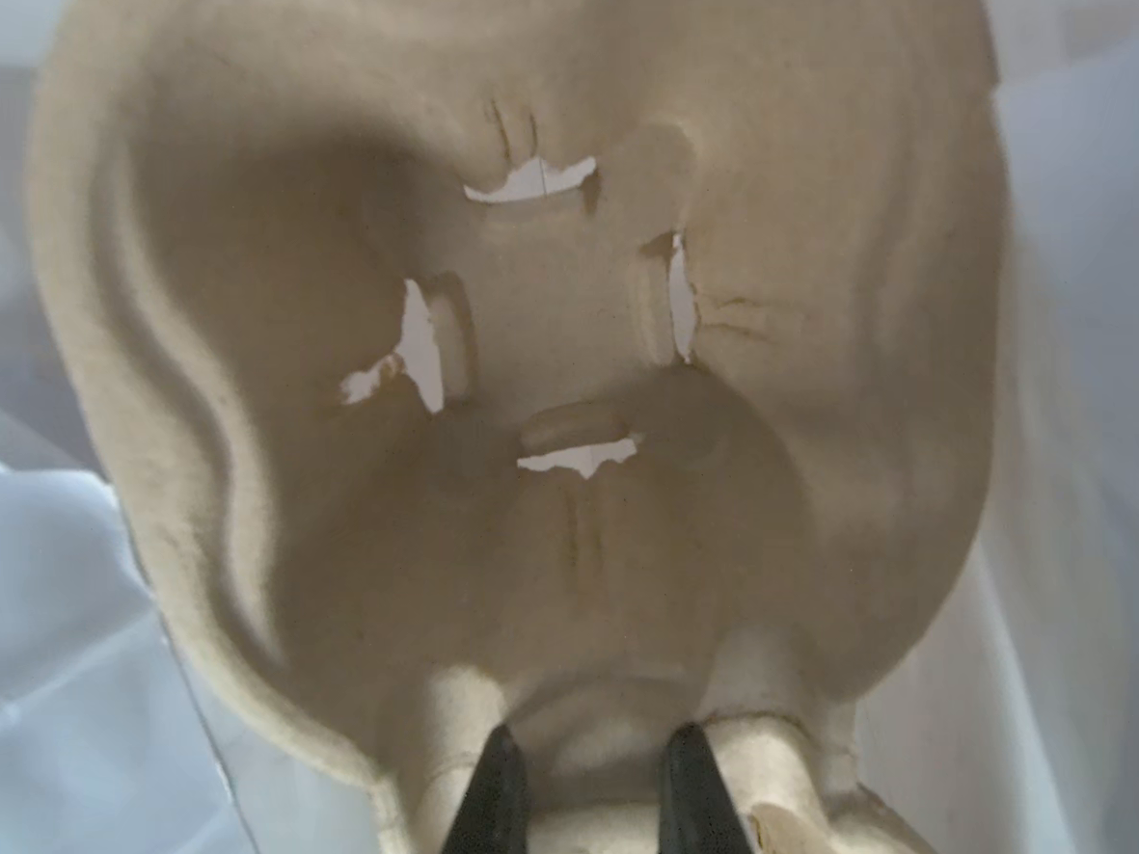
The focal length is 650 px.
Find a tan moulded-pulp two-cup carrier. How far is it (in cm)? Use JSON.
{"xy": [512, 153], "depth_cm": 9.0}
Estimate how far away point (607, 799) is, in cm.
8.6
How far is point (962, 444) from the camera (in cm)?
9.0
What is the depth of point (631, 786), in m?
0.085
